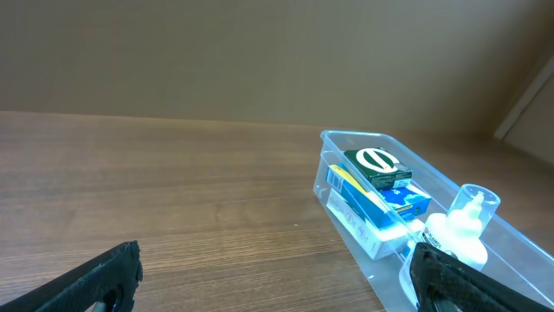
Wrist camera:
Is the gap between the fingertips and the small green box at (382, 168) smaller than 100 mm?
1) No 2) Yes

1

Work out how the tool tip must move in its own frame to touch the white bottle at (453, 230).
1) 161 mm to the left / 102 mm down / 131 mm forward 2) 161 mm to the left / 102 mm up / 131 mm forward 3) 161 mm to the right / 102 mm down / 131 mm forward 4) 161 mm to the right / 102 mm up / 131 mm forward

3

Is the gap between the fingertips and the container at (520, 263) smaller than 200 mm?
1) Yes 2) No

2

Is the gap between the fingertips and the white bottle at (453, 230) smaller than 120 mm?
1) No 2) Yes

1

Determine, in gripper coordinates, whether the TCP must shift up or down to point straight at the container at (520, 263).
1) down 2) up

1

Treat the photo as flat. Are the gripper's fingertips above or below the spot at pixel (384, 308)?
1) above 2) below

1

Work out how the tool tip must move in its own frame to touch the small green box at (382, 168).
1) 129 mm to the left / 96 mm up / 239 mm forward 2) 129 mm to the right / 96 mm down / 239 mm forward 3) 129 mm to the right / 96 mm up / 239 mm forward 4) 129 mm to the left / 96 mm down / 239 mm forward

2

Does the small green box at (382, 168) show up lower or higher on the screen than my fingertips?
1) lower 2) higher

2

